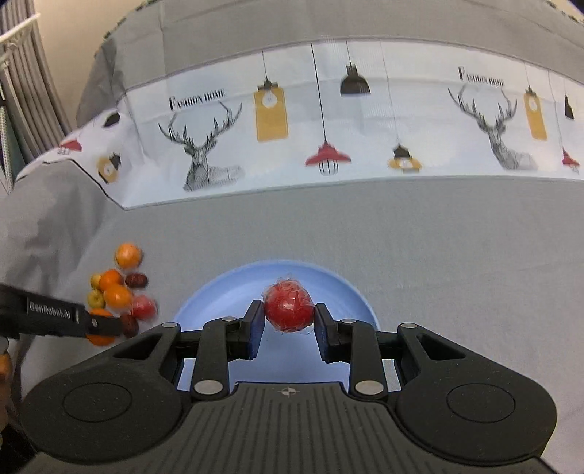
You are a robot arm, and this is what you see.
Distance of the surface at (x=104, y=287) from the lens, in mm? About 307 millimetres.
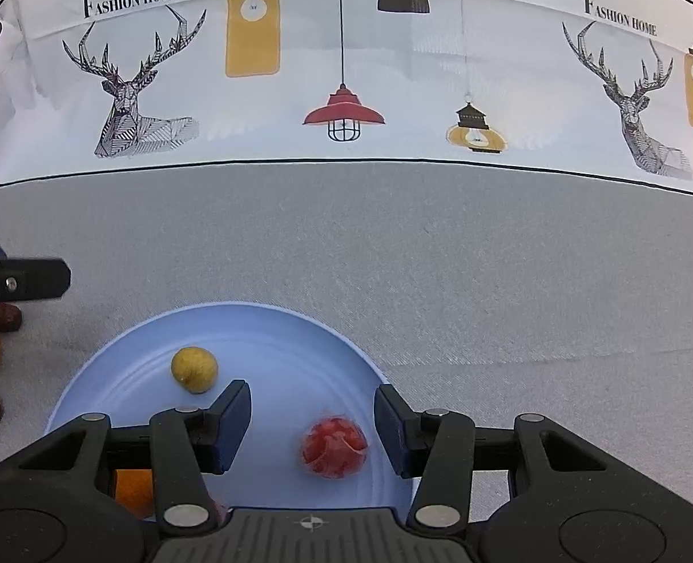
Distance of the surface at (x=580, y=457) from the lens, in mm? About 73 millimetres.
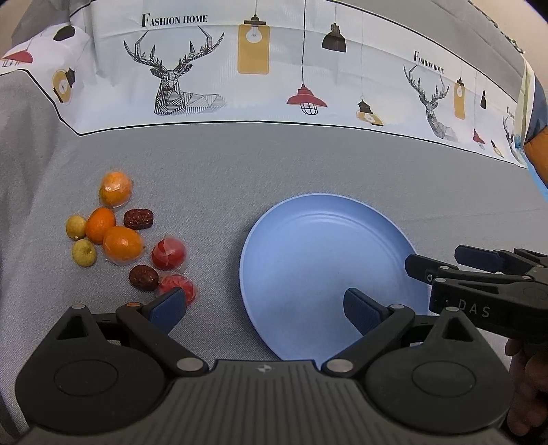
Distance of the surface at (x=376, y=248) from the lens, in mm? About 274 millimetres.
